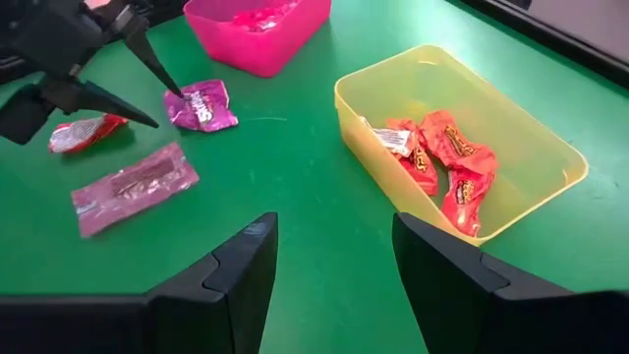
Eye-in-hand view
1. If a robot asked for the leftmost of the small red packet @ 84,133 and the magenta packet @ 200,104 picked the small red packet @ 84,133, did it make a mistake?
no
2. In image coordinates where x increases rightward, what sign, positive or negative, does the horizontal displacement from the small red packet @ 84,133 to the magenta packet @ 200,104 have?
positive
